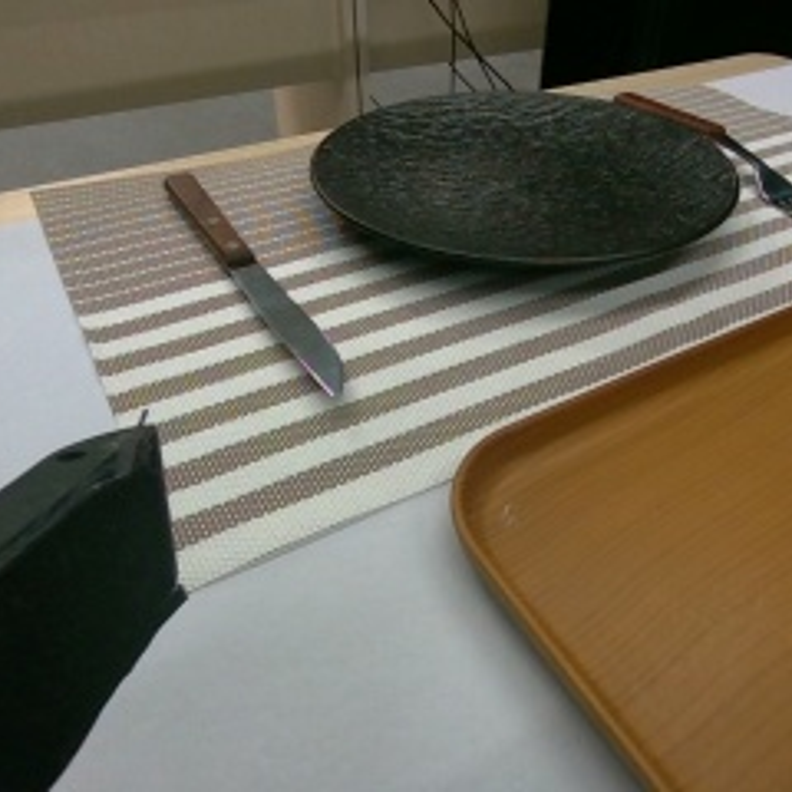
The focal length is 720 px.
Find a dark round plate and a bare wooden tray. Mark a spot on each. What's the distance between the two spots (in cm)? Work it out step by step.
Dark round plate: pixel (532, 179), depth ≈ 37.3 cm
Bare wooden tray: pixel (664, 506), depth ≈ 20.8 cm
Difference across the image ≈ 14.7 cm
Depth difference = 37.3 − 20.8 = 16.5 cm
Total distance = √(difference across the image² + depth difference²) = √(14.7² + 16.5²) = 22.1 cm
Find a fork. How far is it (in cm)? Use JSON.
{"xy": [780, 189], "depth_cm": 39.3}
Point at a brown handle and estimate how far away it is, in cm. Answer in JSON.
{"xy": [193, 199], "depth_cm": 35.2}
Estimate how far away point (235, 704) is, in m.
0.161
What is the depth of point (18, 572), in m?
0.063
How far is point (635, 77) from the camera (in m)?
0.589
